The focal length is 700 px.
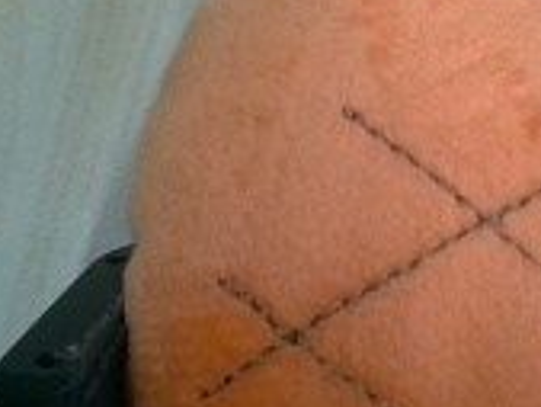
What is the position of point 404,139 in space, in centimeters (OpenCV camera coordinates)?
(1.3, -0.6, 6.6)

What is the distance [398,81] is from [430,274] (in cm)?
1.9

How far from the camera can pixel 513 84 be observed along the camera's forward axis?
6.8cm

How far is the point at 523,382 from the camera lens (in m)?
0.06

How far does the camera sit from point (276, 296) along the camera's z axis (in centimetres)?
6.6

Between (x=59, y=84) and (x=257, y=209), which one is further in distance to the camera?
(x=59, y=84)

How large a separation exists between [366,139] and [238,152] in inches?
0.52

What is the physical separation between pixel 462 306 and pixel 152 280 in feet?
0.11

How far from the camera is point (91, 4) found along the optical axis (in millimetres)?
131

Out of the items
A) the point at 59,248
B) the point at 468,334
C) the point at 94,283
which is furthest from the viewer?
the point at 59,248

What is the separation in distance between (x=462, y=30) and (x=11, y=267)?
0.282ft

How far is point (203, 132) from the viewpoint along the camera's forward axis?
7.5cm

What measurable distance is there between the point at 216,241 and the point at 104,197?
58mm

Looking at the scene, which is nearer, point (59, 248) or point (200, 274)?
point (200, 274)

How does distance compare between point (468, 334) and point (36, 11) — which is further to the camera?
point (36, 11)

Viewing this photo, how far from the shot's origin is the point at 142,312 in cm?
7.6

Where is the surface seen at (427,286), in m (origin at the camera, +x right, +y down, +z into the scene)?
(0.015, 0.008, 0.063)

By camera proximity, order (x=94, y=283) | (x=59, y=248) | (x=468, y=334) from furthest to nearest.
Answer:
(x=59, y=248)
(x=94, y=283)
(x=468, y=334)

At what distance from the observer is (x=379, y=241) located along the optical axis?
0.212ft

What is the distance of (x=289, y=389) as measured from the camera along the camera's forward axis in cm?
6.4

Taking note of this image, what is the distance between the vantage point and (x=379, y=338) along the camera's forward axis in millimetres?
63

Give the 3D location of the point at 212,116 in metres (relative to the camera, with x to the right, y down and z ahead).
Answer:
(-0.006, -0.009, 0.075)
